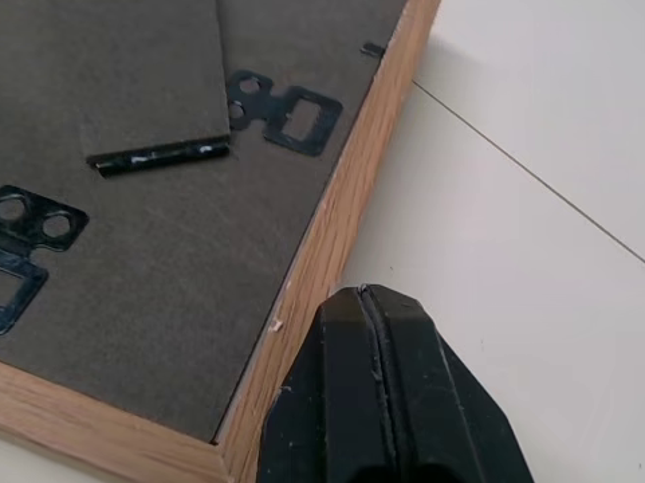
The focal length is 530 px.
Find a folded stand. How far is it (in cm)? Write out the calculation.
Position in the image: (142, 43)
Endpoints: (65, 57), (220, 38)
Size in pixels = √((220 - 65)² + (57 - 38)²) = 156 px
True size ≈ 4.2 cm
Depth = focal length × true size / size in pixels = 530 × 4.2 / 156 = 14.3 cm
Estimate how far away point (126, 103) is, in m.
0.13
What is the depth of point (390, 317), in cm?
7.5
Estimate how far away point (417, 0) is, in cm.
17.6
